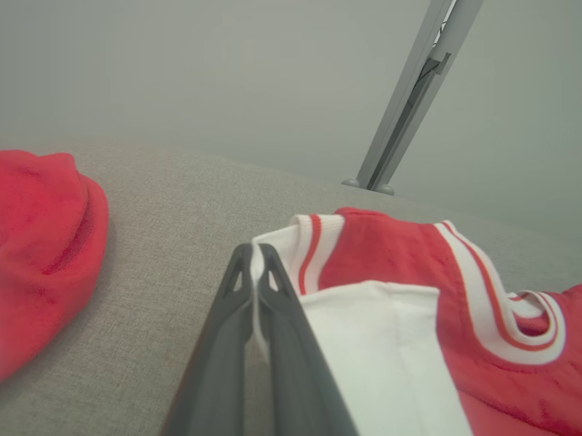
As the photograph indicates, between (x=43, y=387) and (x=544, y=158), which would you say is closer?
(x=43, y=387)

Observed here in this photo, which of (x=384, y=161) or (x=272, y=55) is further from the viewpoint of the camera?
(x=384, y=161)

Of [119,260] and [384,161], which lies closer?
[119,260]

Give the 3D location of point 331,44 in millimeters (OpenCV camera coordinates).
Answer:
(69, -298, 509)

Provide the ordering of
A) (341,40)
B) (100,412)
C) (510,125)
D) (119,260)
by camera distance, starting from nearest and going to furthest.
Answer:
(100,412)
(119,260)
(341,40)
(510,125)

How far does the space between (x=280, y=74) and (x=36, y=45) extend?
0.505 m

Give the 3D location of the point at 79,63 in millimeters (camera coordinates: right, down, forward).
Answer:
(-430, -317, 550)

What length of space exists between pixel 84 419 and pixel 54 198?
12.4 centimetres

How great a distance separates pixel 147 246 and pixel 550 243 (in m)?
0.450

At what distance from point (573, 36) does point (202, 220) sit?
63.5 cm

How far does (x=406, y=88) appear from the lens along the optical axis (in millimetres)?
548

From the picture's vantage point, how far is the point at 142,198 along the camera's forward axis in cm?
26.0

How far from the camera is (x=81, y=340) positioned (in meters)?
0.155

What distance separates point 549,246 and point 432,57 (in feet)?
1.131

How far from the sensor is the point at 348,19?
48.6 centimetres

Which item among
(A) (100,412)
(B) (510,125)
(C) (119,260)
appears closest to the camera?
(A) (100,412)

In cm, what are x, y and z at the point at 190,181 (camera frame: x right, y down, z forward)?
(-10.6, -3.9, 30.5)

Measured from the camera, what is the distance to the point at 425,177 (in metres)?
0.657

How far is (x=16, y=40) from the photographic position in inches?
20.68

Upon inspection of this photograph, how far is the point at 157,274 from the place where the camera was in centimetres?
19.9

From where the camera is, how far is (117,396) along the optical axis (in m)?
0.140

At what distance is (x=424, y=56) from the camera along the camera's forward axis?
0.516m

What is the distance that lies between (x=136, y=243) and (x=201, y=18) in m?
0.464
